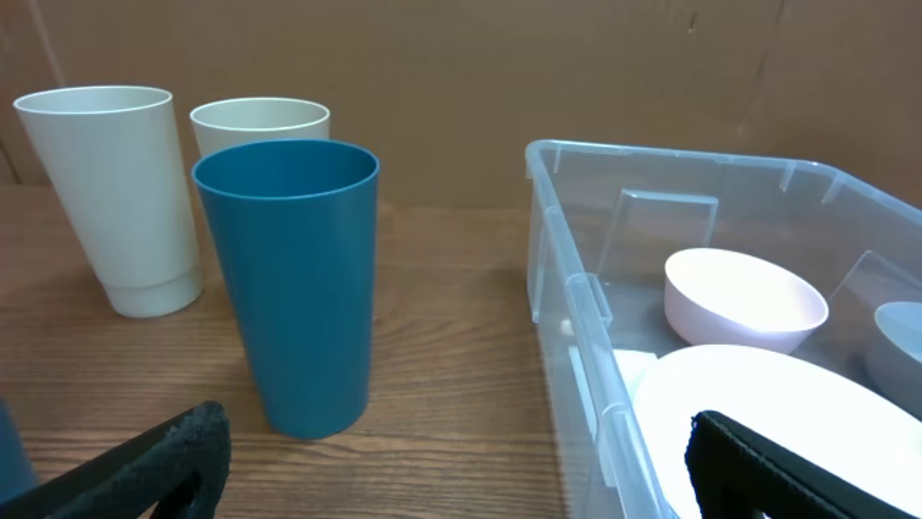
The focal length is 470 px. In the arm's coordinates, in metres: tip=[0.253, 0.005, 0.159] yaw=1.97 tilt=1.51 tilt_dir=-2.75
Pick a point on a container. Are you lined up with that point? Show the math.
Container: pixel (631, 203)
Going straight down, the gripper lands: below the image
Error right in the image ≈ 0.161 m
Error up in the image ≈ 0.328 m
Image right, in the arm's axes = (cos(yaw), sin(yaw)) = (cos(1.97), sin(1.97)) = (-0.389, 0.921)
Image up, in the arm's axes = (-sin(yaw), cos(yaw)) = (-0.921, -0.389)
Move = error right · image right + error up · image up = 0.161 · (-0.389, 0.921) + 0.328 · (-0.921, -0.389) = (-0.365, 0.021) m
New position = tip + move = (0.253, 0.005) + (-0.365, 0.021) = (-0.112, 0.026) m
Length of the move = √((-0.365)² + 0.021²) = 0.366 m
Lined up (within 0.02 m)? 0.366 ≥ 0.02, so no
